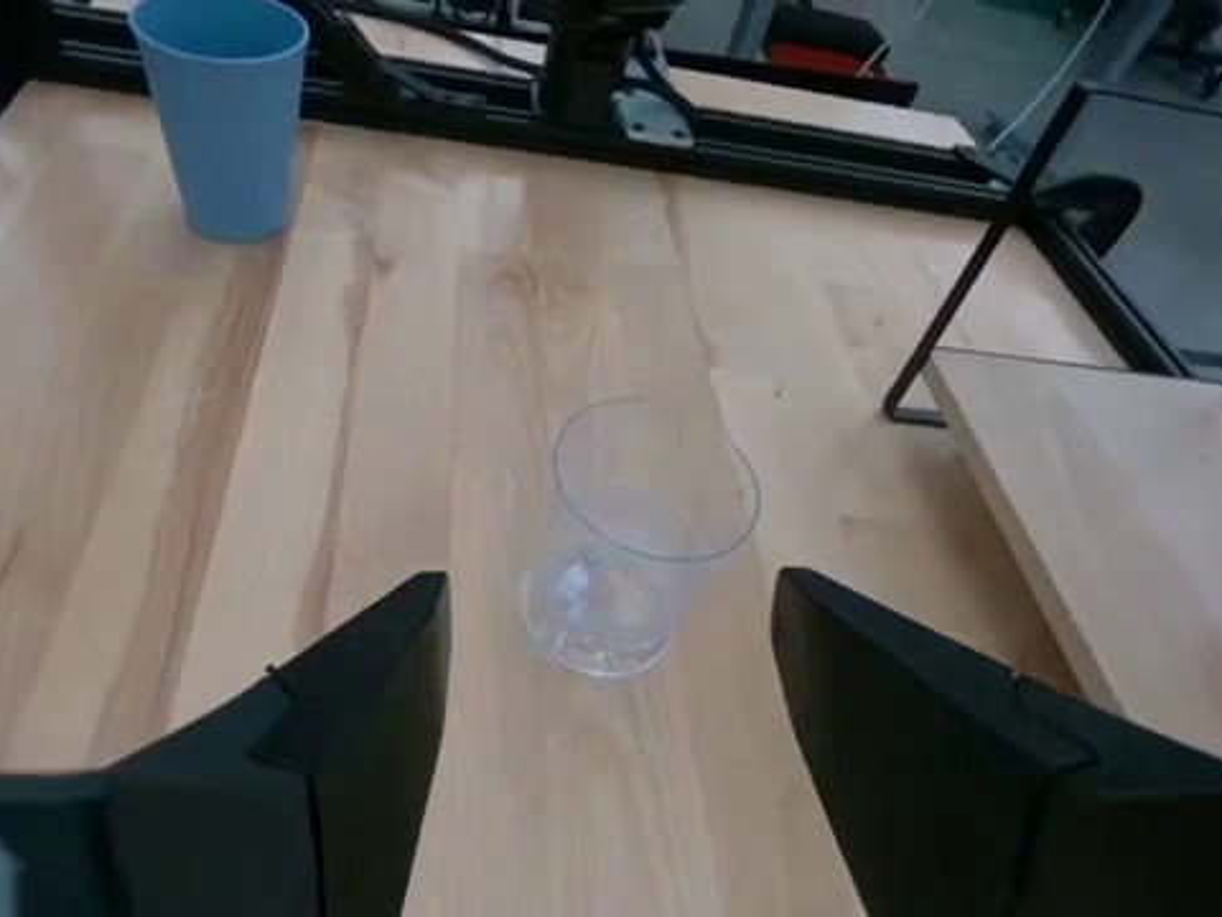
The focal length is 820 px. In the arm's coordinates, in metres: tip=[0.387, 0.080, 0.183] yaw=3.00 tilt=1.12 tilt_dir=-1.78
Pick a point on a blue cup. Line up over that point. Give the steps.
Blue cup: pixel (248, 90)
Going straight down, the gripper lands: below the picture
Offset right in the picture: about -0.132 m
Offset up in the picture: about 0.325 m
Picture right, in the arm's axes = (cos(yaw), sin(yaw)) = (cos(3.00), sin(3.00)) = (-0.990, 0.141)
Picture up, in the arm's axes = (-sin(yaw), cos(yaw)) = (-0.141, -0.990)
Move = offset right * picture right + offset up * picture up = -0.132 * (-0.990, 0.141) + 0.325 * (-0.141, -0.990) = (0.085, -0.340) m
New position = tip + move = (0.387, 0.080) + (0.085, -0.340) = (0.472, -0.260) m
Distance to move = sqrt(0.085^2 + (-0.340)^2) = 0.350 m
Already lined up (within 0.02 m)? 0.350 >= 0.02, so no
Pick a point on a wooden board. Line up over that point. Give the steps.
Wooden board: pixel (1169, 513)
Going straight down, the gripper lands: below the picture
Offset right in the picture: about 0.306 m
Offset up in the picture: about 0.178 m
Picture right, in the arm's axes = (cos(yaw), sin(yaw)) = (cos(3.00), sin(3.00)) = (-0.990, 0.141)
Picture up, in the arm's axes = (-sin(yaw), cos(yaw)) = (-0.141, -0.990)
Move = offset right * picture right + offset up * picture up = 0.306 * (-0.990, 0.141) + 0.178 * (-0.141, -0.990) = (-0.328, -0.133) m
New position = tip + move = (0.387, 0.080) + (-0.328, -0.133) = (0.059, -0.053) m
Distance to move = sqrt((-0.328)^2 + (-0.133)^2) = 0.354 m
Already lined up (within 0.02 m)? 0.354 >= 0.02, so no
